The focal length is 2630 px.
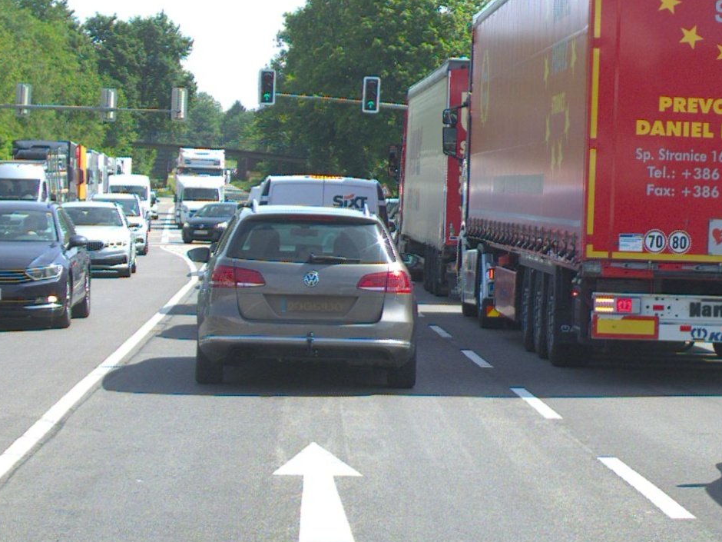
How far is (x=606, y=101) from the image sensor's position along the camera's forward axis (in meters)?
21.9

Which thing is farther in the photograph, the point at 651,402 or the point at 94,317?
the point at 94,317

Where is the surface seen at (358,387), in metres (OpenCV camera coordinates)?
(-0.02, 0.91, 20.80)

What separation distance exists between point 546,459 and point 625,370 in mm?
8416

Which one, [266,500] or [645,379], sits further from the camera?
[645,379]

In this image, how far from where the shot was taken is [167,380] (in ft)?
68.9

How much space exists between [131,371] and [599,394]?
13.1 feet

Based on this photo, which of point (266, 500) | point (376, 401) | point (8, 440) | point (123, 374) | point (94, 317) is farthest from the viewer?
point (94, 317)

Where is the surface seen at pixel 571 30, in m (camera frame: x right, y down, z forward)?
(2.06, -2.34, 25.72)

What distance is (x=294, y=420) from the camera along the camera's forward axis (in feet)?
57.9

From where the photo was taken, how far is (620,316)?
22.3 metres

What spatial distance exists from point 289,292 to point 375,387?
1.10 metres

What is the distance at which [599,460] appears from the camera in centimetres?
1539

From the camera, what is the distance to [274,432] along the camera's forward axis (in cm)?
1682

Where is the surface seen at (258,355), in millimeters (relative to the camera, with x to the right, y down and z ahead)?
(-824, 674, 21190)

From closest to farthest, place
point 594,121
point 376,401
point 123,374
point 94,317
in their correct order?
point 376,401 < point 123,374 < point 594,121 < point 94,317

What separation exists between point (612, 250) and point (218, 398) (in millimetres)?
4136

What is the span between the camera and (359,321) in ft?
67.1

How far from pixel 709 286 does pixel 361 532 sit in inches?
564

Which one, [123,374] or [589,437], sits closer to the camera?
[589,437]

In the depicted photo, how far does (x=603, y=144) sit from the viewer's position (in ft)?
72.5

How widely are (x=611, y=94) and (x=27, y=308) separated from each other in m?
10.6

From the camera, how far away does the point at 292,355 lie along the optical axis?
826 inches
